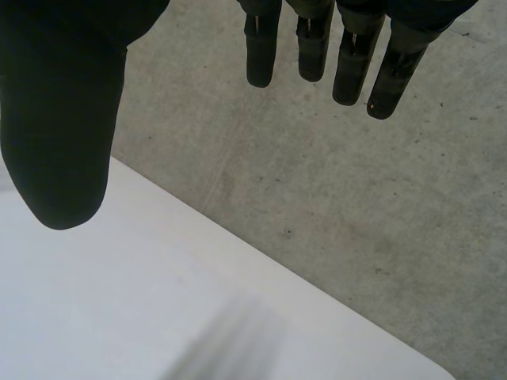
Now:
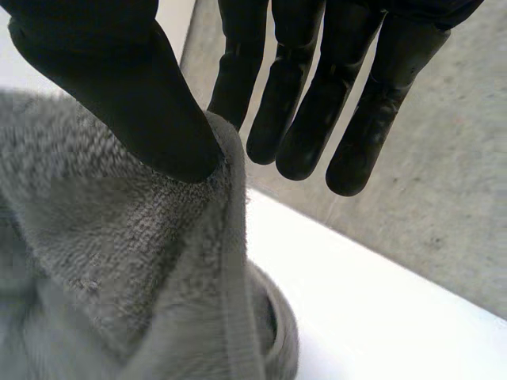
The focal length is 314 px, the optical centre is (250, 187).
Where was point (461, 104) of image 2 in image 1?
[314, 119]
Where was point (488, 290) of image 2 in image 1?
[320, 272]
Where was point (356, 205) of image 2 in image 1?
[227, 197]
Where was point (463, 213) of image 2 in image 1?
[309, 211]
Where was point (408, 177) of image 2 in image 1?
[270, 177]
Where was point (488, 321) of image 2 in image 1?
[314, 296]
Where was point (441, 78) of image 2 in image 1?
[302, 95]
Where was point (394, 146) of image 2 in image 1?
[262, 148]
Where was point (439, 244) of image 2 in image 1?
[289, 234]
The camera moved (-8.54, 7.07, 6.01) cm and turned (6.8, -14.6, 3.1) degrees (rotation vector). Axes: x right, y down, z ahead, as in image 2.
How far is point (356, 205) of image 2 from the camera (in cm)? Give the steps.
Same point in image 1: (227, 197)
Lens distortion: small
Corrected for the turn = (227, 197) rotated by (-6.8, 14.6, -3.1) degrees = (310, 234)
Parallax in x = 310 - 356 = -46 px
Pixels from centre = 310 - 250 = 60 px
Depth = (focal length * move right - pixels from centre * move ahead) / parallax = (314 * (-8.54) - 60 * 6.01) / (-46) = (-2681.56 - 360.6) / (-46) = -3042.16 / (-46) = 66.1 cm
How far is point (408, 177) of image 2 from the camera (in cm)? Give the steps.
Same point in image 1: (270, 177)
Lens distortion: small
Corrected for the turn = (270, 177) rotated by (-6.8, 14.6, -3.1) degrees = (354, 212)
Parallax in x = 354 - 408 = -54 px
Pixels from centre = 354 - 250 = 104 px
Depth = (focal length * move right - pixels from centre * move ahead) / parallax = (314 * (-8.54) - 104 * 6.01) / (-54) = (-2681.56 - 625.04) / (-54) = -3306.6 / (-54) = 61.2 cm
